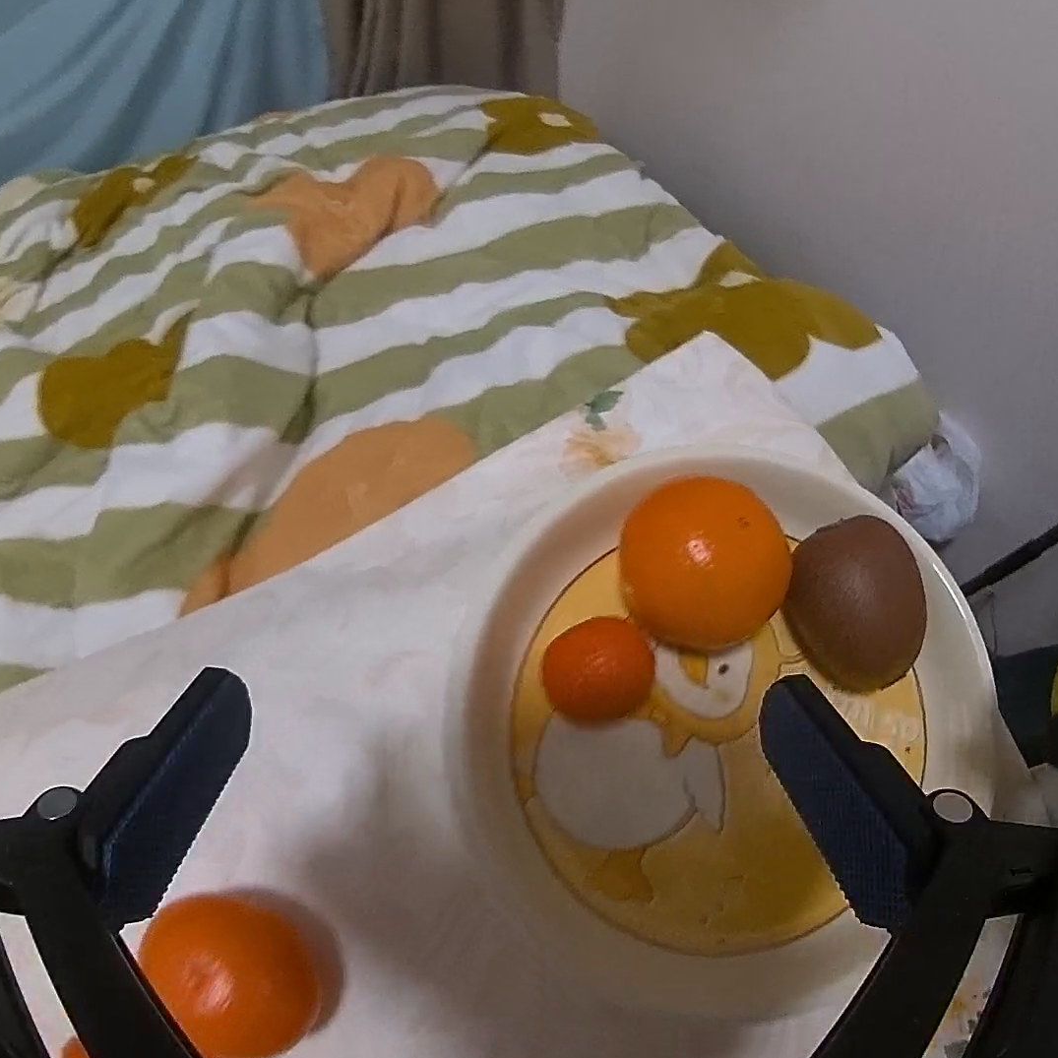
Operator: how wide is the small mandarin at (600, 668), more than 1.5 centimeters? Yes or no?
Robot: Yes
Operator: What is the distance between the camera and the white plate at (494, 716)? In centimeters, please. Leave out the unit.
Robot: 18.1
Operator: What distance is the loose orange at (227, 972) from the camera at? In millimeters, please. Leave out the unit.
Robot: 113
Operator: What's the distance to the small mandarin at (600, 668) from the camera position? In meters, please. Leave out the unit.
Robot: 0.173
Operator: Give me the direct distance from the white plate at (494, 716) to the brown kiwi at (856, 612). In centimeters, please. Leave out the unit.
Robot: 12.5
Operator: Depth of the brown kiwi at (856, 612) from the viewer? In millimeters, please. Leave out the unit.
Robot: 178
